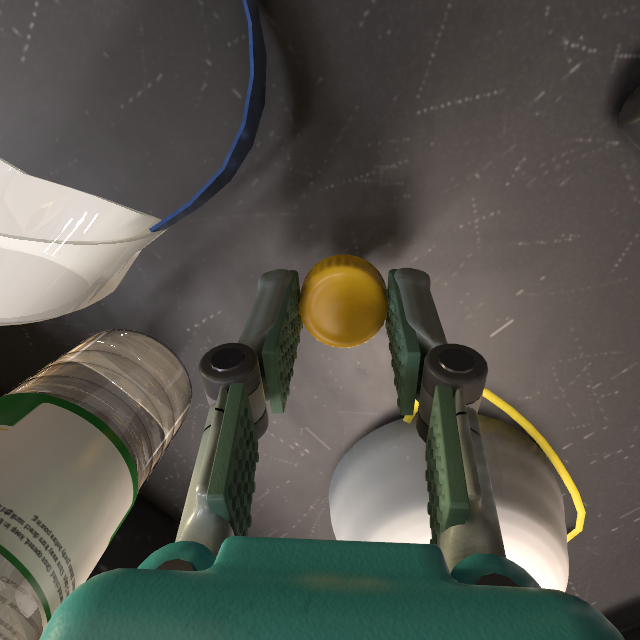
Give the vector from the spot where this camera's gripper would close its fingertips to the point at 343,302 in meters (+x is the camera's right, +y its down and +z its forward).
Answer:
(0.000, -0.007, 0.003)

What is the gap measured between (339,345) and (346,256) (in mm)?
31

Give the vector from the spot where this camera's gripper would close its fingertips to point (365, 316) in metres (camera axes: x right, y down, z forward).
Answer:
(0.008, -0.002, 0.004)

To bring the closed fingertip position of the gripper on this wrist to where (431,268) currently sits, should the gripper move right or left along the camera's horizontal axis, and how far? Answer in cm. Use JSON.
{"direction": "right", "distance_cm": 4.1}

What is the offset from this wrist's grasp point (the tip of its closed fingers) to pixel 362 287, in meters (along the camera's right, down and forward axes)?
(0.007, -0.012, 0.000)

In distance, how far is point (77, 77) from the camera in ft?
0.53

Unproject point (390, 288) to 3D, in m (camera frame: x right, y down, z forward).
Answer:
(0.023, -0.010, 0.135)

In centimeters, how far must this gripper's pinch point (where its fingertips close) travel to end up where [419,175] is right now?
7.4

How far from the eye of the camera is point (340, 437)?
216mm

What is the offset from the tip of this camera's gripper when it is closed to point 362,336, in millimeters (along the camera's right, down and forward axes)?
(7, 5, 6)

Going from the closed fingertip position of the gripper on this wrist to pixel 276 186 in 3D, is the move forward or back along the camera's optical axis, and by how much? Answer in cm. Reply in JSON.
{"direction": "forward", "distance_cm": 3.6}

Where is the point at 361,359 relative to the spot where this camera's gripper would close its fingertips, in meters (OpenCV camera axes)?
(0.012, 0.018, 0.062)

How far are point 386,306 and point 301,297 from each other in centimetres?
2.9

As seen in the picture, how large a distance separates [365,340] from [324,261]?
31 millimetres

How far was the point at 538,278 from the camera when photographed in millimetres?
178

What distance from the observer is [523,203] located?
0.17 meters

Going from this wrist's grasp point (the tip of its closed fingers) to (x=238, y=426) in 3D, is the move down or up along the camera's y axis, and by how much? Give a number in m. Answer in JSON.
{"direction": "down", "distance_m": 0.022}

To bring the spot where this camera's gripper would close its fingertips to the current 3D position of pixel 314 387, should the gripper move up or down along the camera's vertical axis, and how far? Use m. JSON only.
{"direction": "down", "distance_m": 0.033}

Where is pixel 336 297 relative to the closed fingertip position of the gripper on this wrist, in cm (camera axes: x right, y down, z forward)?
(-0.2, -0.9, 0.2)

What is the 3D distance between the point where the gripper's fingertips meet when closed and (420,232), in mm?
64
